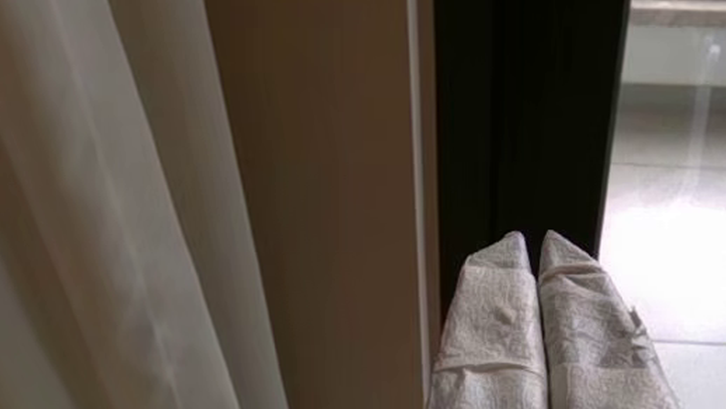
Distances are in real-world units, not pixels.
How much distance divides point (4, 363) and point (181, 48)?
15.7 centimetres

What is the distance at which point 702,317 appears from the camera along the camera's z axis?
1.598m

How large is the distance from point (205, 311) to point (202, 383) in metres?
0.039

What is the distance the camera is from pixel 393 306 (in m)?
0.573

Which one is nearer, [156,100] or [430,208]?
[156,100]

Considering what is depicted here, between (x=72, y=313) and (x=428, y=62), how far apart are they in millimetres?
261

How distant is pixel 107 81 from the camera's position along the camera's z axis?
0.393m

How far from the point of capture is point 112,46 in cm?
39.3

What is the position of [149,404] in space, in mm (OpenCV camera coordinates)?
(-105, 101, 459)

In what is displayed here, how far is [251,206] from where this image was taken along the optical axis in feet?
1.772

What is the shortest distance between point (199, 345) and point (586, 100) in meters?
0.320

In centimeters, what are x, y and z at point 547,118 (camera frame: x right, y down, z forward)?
(12.9, -5.8, 64.1)

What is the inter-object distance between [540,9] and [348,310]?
227 millimetres

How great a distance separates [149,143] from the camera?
41.9cm

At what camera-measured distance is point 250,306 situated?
0.508 m

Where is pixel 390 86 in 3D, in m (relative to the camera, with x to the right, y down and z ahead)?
(0.016, -0.059, 0.489)

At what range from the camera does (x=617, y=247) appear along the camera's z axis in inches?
69.06

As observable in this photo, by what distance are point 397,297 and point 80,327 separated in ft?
0.681

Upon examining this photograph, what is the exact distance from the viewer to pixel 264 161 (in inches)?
20.59
